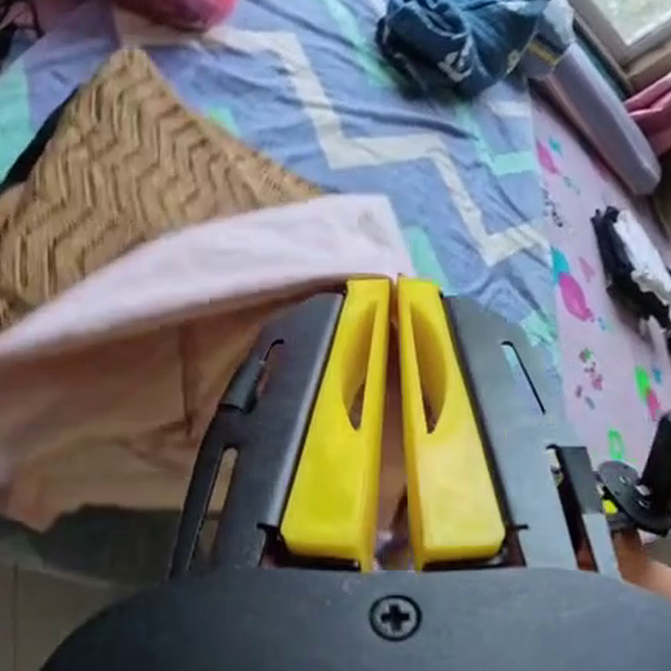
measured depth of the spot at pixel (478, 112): 80.3 centimeters
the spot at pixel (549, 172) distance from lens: 104.1 centimeters
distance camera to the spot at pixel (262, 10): 53.9 centimeters
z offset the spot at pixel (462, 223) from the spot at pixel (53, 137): 43.9 centimeters
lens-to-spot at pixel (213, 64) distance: 46.3 centimeters
